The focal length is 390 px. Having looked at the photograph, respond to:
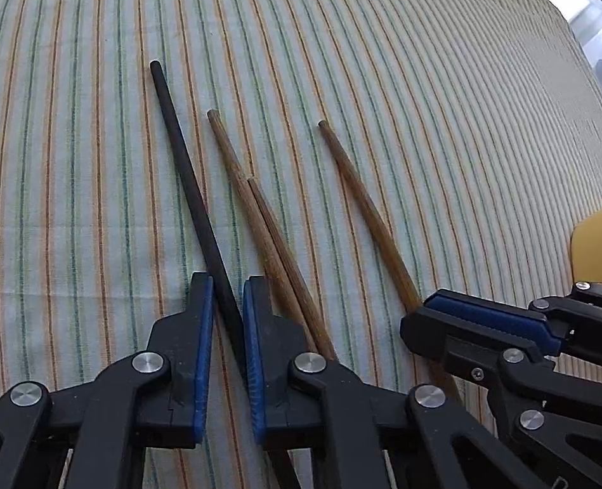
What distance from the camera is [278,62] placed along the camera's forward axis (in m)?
0.16

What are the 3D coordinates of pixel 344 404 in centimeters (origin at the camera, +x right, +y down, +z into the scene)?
(1.0, 3.2, 7.3)

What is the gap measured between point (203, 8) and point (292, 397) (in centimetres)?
16.2

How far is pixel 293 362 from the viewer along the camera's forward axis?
0.272 feet

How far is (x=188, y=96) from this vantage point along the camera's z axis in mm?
136

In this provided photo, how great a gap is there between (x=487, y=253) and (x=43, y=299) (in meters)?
0.19

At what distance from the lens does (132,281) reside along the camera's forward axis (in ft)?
0.37

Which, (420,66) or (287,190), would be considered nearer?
(287,190)

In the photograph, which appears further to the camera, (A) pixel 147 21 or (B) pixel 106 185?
(A) pixel 147 21

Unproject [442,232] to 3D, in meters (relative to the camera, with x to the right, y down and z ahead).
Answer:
(0.064, -0.004, 0.167)

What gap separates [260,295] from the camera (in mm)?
108

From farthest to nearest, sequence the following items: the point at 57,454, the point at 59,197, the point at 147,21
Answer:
the point at 147,21 → the point at 59,197 → the point at 57,454

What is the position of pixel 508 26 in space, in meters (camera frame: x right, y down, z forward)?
(0.189, -0.173, 0.262)

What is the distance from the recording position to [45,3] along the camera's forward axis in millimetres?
120

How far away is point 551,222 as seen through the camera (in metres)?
0.21

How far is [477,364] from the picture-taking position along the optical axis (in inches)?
4.45

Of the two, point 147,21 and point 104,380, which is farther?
point 147,21

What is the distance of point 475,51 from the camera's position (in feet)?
0.74

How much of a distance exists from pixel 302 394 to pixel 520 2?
0.41 meters

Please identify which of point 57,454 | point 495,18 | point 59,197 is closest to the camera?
point 57,454

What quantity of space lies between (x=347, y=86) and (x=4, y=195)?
0.15 meters

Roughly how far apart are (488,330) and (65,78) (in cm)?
17.8

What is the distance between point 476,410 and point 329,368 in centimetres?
11.4
